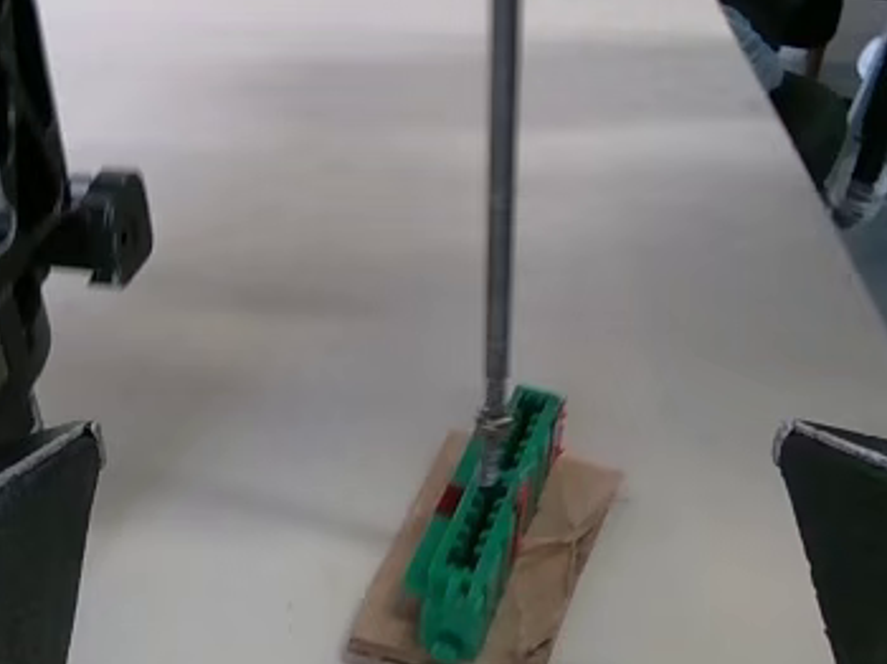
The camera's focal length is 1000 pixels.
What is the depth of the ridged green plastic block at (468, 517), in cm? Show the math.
True size ≈ 1.2 cm
Edge pixels: (440, 506), (520, 538)
Size in pixels = √((520 - 440)² + (538 - 506)²) = 86 px
Depth = focal length · true size / size in pixels = 1000 · 1.2 / 86 = 14.0 cm
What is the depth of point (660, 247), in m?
0.234
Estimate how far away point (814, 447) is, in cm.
9.7
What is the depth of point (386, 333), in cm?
20.2
